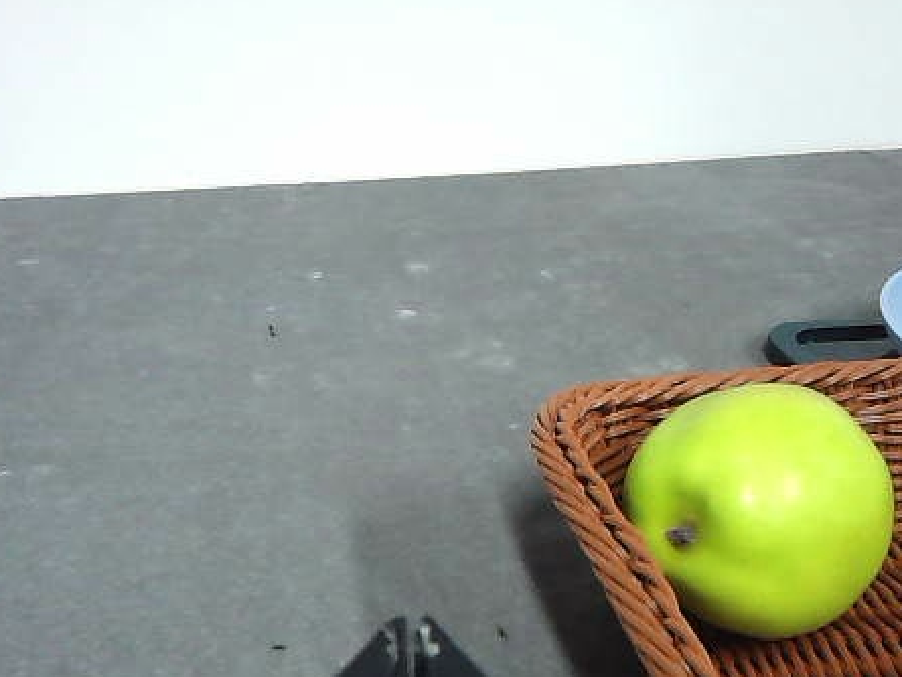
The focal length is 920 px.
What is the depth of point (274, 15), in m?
0.66
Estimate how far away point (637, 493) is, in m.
0.26
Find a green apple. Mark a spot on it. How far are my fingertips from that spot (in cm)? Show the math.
Where the fingertips would meet: at (409, 649), depth ≈ 13.3 cm
Green apple: at (757, 487), depth ≈ 24.1 cm
Forward = object depth − fingertip depth = 24.1 − 13.3 = 10.8 cm
Right of the fingertips ≈ 9.0 cm
Down from the fingertips ≈ -2.1 cm
Distance = √(forward² + right² + down²) = √(10.8² + 9.0² + (-2.1)²) = 14.2 cm
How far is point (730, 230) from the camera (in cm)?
62.8
